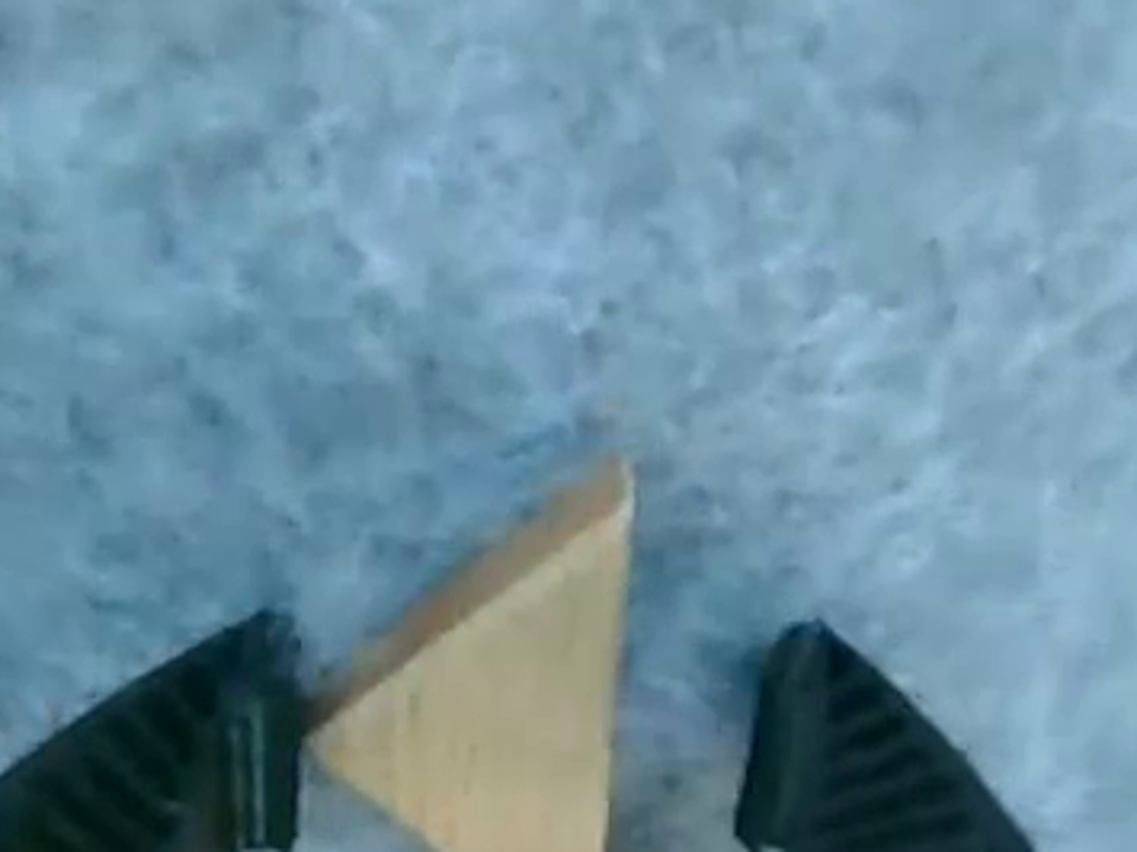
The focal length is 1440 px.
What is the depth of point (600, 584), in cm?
10.3
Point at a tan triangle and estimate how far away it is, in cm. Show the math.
Position in the image: (469, 719)
Endpoints: (338, 687), (613, 710)
Size in the image = sqrt((613 - 338)^2 + (710 - 687)^2) = 276 px
Physical size ≈ 2.0 cm
Distance = focal length * physical size / size in the image = 1440 * 2.0 / 276 = 10.4 cm
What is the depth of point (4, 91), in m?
0.097
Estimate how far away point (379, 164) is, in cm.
9.8
